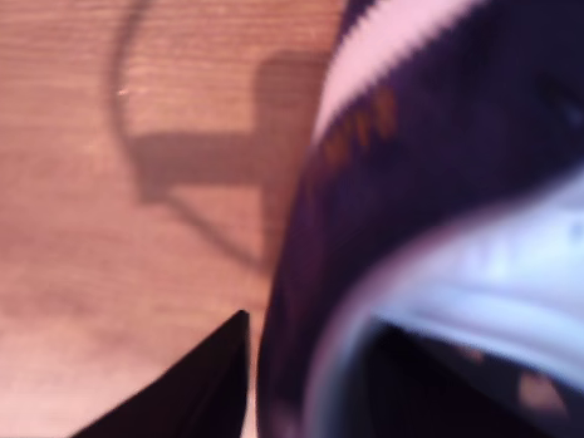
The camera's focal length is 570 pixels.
Operator: Find the distance between point (74, 21) and the camera.
1) 8 centimetres
2) 5 centimetres
3) 13 centimetres
4) 22 centimetres
Robot: 3)
Operator: Let me know the depth of point (156, 280).
1) 38 centimetres
2) 25 centimetres
3) 16 centimetres
Robot: 3)
Operator: Please report how much more distance separates the camera from point (206, 241) than from point (504, 422).
1) 16 centimetres
2) 11 centimetres
3) 7 centimetres
4) 5 centimetres
Robot: 3)
Operator: please estimate depth for point (78, 348)
1) 8 centimetres
2) 17 centimetres
Robot: 2)
Operator: Tell me which of point (185, 383) and point (94, 166) sits nearer to the lens.
1) point (94, 166)
2) point (185, 383)
Robot: 2)
Operator: What's the straight distance from point (206, 241) over to point (185, 383)?
1) 3 centimetres
2) 6 centimetres
3) 2 centimetres
4) 4 centimetres
Robot: 2)
Operator: What's the length of the vector from point (156, 280) to point (74, 21)?
1) 7 centimetres
2) 19 centimetres
3) 12 centimetres
Robot: 1)
Operator: Estimate the true distance between point (94, 166) and point (78, 348).
1) 6 centimetres
2) 3 centimetres
3) 11 centimetres
4) 22 centimetres
Robot: 1)
